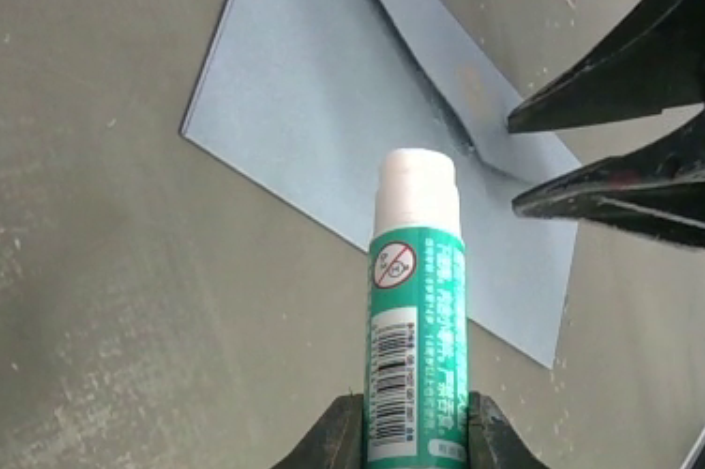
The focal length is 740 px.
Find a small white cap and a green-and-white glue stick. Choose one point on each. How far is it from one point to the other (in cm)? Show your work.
Small white cap: at (415, 196), depth ≈ 14.6 cm
Green-and-white glue stick: at (415, 385), depth ≈ 12.7 cm
Gap in the image plane ≈ 3.6 cm
Depth gap = 14.6 − 12.7 = 1.9 cm
Straight-line distance = √(gap in the image plane² + depth gap²) = √(3.6² + 1.9²) = 4.1 cm
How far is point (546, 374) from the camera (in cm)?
35.8
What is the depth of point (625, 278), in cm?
43.4
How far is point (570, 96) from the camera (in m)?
0.293
